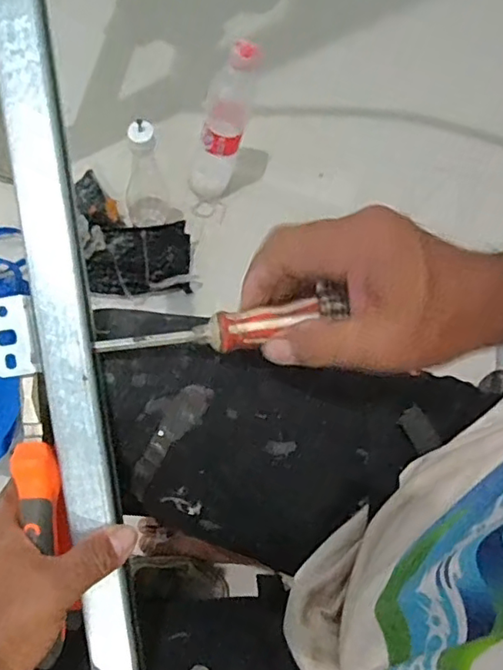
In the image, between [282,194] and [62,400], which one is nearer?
[62,400]

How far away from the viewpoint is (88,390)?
326mm

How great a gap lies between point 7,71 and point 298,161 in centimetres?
73.0

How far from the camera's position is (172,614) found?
1.324 ft

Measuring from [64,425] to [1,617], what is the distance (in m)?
0.116

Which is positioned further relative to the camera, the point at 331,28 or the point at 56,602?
the point at 331,28

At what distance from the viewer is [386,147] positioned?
105.3 cm

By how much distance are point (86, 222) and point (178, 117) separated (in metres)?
0.265

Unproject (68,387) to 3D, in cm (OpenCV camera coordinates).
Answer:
(-10.9, 3.2, 32.5)

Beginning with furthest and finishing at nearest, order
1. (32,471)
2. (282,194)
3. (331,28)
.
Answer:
(331,28) > (282,194) > (32,471)

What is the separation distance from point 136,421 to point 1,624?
15.0cm

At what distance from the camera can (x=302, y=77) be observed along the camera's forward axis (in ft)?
3.526

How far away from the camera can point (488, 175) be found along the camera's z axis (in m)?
1.059

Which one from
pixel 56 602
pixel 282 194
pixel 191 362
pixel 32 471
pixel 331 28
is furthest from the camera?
pixel 331 28

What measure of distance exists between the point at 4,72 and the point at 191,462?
251mm

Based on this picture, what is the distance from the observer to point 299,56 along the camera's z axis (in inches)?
44.09

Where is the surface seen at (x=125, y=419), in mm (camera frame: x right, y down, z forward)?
(-82, 56, 357)

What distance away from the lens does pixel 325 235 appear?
1.095 ft

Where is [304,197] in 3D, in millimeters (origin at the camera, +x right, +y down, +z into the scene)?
(77, -206, 1028)

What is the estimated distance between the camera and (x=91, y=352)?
33.2cm

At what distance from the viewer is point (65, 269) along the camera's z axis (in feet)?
1.093

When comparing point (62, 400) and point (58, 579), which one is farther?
point (62, 400)

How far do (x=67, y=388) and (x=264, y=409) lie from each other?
131 millimetres
